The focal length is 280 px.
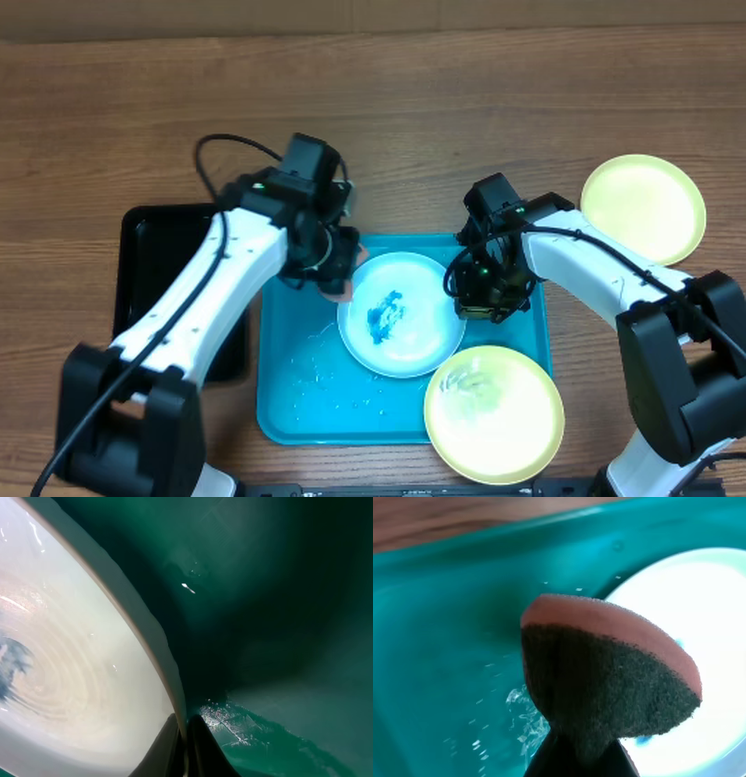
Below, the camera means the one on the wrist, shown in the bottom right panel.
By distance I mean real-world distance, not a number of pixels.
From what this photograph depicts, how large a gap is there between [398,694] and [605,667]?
0.150 metres

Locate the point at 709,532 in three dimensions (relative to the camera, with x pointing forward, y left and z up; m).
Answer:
(0.165, -0.095, 0.066)

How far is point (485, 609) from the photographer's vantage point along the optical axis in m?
0.162

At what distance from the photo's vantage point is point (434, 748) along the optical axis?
0.602 ft

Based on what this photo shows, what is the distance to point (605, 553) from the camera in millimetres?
161

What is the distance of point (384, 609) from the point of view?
0.155 m

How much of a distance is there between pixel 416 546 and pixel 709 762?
0.840 ft

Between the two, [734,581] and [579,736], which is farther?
[734,581]

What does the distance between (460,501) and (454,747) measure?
14.9 cm

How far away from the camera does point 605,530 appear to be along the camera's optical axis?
156 millimetres

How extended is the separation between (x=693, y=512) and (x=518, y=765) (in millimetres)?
203

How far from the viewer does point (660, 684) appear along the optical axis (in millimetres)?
70

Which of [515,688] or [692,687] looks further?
[515,688]

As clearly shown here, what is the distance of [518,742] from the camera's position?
190 mm

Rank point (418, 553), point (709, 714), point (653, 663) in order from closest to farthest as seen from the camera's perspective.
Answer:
1. point (653, 663)
2. point (418, 553)
3. point (709, 714)

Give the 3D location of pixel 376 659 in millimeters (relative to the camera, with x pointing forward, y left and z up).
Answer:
(162, 102, -12)

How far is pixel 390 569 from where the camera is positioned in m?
0.142

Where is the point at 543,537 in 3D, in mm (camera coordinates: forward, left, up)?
(153, 9, 55)

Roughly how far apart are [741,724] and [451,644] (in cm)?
22.5

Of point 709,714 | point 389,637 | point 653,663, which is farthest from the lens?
point 709,714

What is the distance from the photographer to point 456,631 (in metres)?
0.164

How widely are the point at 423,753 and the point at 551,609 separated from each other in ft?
0.529
